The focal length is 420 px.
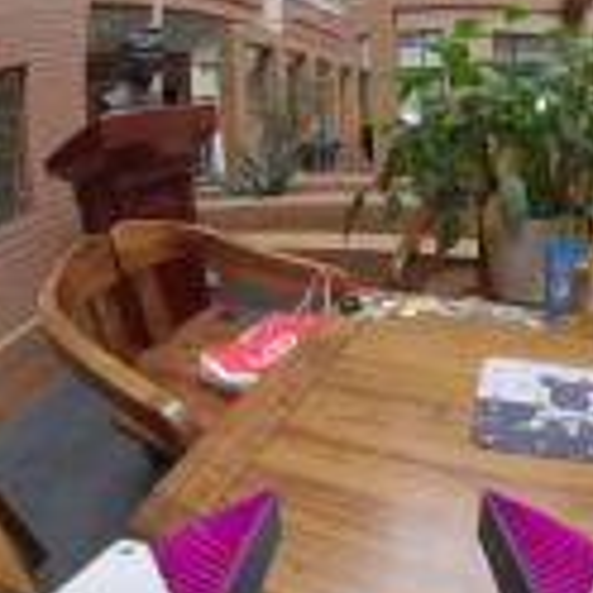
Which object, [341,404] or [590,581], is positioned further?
[341,404]

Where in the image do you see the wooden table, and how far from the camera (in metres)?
(370, 456), 0.444 metres

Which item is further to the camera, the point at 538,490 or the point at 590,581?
the point at 538,490

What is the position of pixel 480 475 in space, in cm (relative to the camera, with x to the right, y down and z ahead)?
(19.2, 19.1, 38.5)

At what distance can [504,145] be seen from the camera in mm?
968

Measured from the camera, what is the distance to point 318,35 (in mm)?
6349

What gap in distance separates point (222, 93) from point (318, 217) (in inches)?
150.90

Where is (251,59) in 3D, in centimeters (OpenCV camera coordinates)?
(-85.9, -362.5, 565.3)

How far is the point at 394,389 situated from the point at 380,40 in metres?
4.98

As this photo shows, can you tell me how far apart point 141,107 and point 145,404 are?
4.568 feet

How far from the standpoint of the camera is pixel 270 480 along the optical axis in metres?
0.43

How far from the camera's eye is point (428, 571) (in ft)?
0.96

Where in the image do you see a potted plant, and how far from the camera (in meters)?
(514,136), 0.999 meters

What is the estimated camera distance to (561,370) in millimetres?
529

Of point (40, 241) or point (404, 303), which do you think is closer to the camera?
point (404, 303)

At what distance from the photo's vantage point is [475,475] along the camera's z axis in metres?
0.39

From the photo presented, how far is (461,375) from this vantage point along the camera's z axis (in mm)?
562

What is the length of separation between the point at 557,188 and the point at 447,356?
726mm

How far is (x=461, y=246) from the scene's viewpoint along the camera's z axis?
185.5cm
